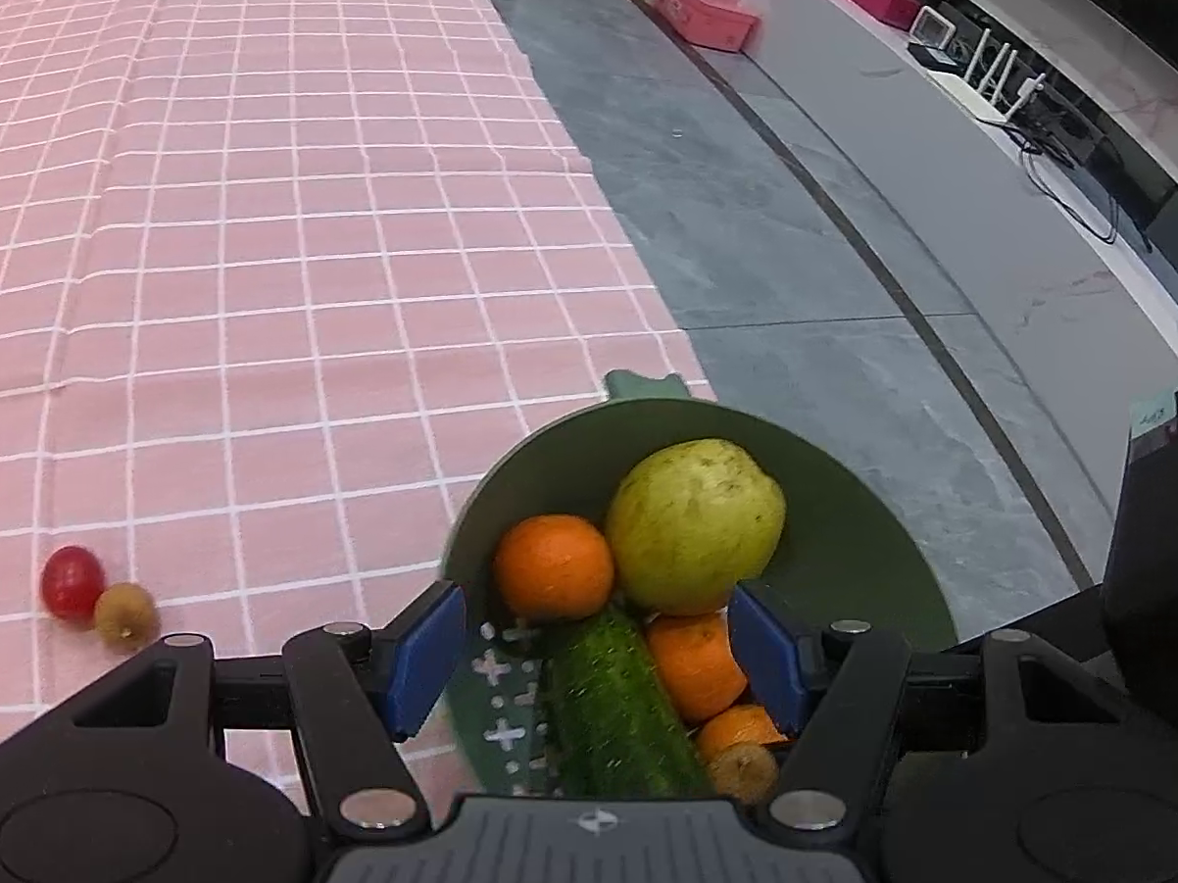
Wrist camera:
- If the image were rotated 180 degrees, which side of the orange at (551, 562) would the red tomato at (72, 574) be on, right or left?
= right
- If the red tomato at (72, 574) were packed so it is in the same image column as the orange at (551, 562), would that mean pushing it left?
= no
